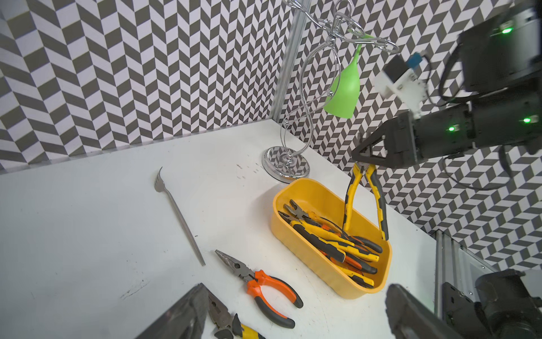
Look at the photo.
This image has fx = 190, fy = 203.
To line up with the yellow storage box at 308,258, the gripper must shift right.
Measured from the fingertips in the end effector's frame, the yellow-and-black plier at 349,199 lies 0.12 metres to the right, 0.10 metres down and 0.25 metres forward.
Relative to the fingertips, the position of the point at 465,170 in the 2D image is higher.
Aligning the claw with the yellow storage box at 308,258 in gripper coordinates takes 0.04 metres to the right and 0.18 metres down.
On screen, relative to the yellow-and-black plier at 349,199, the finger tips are lower.
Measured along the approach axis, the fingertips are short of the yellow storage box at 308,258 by 0.18 metres.
